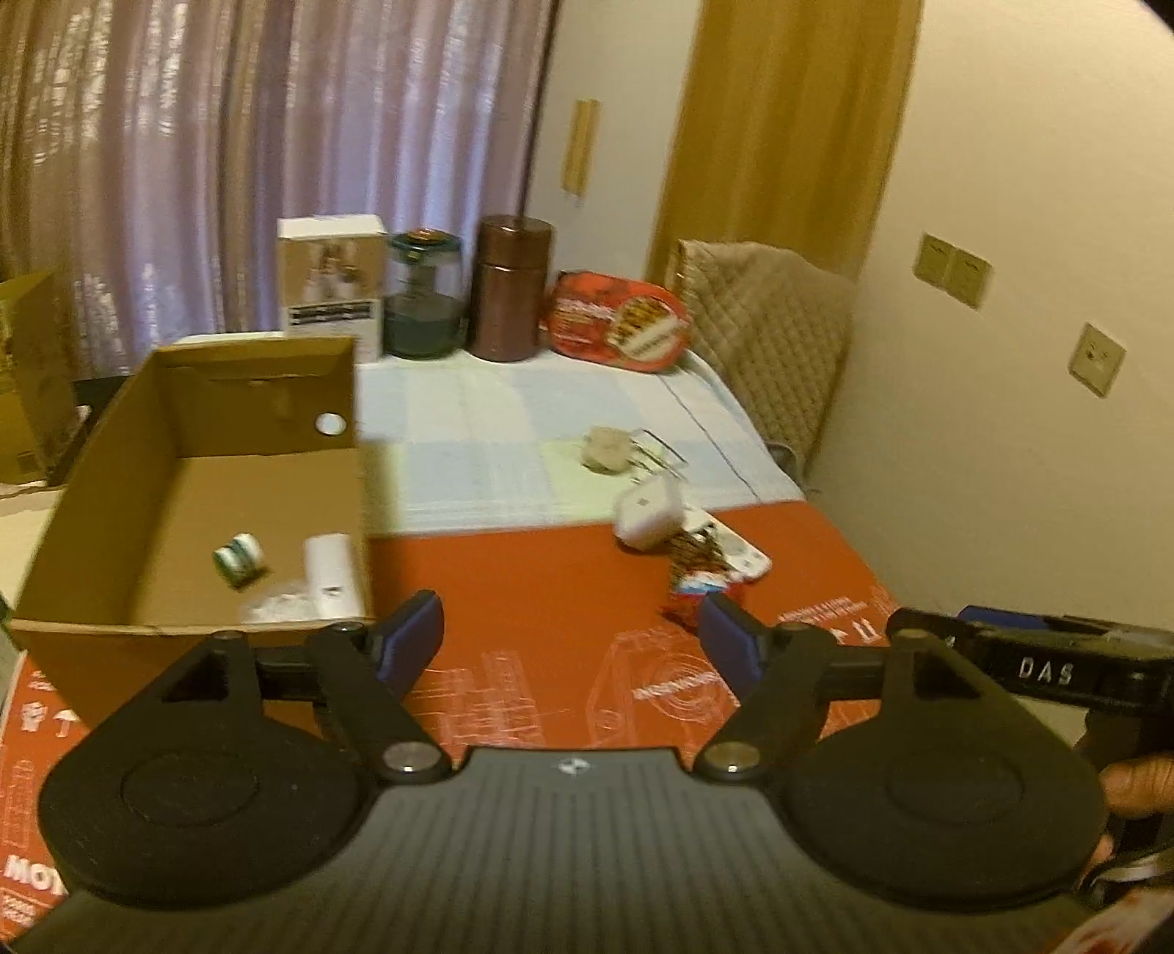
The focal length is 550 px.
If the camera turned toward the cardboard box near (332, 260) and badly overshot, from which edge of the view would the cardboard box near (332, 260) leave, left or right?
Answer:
Right
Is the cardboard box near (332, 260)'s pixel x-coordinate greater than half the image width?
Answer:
No
